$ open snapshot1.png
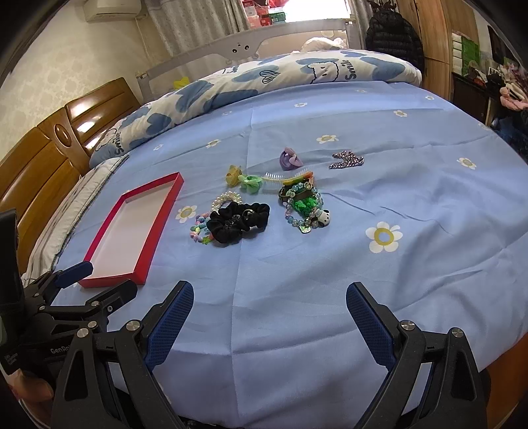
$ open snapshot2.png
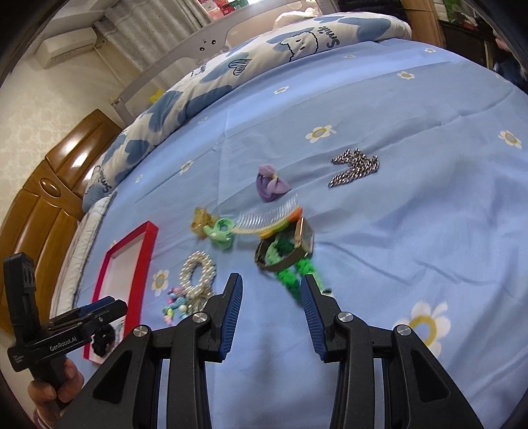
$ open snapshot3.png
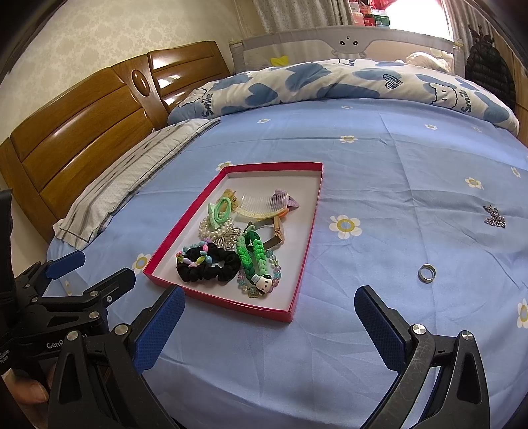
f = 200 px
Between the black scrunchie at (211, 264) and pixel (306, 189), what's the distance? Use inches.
~8.1 inches
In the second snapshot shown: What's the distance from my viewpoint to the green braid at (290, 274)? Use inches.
~6.9 inches
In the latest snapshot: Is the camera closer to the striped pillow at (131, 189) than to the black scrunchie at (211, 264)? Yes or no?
No
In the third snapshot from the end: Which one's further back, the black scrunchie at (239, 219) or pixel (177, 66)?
Pixel (177, 66)
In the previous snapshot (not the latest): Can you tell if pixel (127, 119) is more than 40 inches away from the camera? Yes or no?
Yes
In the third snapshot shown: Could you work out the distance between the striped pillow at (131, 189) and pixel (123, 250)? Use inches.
~10.8 inches
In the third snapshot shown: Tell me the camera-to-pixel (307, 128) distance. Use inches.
~22.3 inches
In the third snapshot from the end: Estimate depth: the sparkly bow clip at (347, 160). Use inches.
~13.9 inches
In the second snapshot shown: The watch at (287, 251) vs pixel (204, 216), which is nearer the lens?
The watch at (287, 251)
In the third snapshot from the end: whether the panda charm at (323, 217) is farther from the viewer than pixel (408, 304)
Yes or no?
Yes
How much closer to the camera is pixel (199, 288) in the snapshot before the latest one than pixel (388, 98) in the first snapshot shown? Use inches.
13.4 inches
